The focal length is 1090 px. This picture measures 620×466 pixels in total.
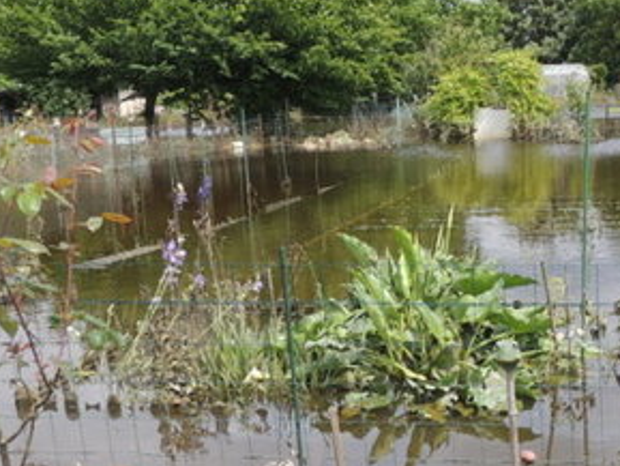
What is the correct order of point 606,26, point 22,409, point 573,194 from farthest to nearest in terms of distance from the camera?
1. point 606,26
2. point 573,194
3. point 22,409

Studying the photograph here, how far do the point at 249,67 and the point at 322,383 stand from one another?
2054 cm

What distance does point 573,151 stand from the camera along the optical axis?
30.1 m

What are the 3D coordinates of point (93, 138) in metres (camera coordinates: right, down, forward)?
(-0.70, -0.30, 3.79)

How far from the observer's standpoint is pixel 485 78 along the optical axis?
34.4 meters

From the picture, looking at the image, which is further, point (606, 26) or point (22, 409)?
point (606, 26)

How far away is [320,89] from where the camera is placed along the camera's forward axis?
28467 millimetres

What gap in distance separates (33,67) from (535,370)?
21.6 m

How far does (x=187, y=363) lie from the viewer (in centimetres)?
724

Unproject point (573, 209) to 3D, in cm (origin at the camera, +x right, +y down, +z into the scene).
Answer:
(412, -39, 1685)

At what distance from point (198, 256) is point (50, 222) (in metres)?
6.34

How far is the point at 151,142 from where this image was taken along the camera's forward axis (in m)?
22.7

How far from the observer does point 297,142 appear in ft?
93.1

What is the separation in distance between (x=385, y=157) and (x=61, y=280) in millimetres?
17233

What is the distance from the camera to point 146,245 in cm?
1420

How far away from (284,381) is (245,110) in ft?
69.6

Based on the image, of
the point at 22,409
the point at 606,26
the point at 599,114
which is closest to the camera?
the point at 22,409

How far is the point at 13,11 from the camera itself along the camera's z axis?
25982mm

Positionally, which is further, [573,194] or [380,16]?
[380,16]

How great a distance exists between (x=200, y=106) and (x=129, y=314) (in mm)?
19703

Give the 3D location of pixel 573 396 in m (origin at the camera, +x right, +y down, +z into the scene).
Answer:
(1.65, 1.02, 6.70)

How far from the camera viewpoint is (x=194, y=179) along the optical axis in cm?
2091
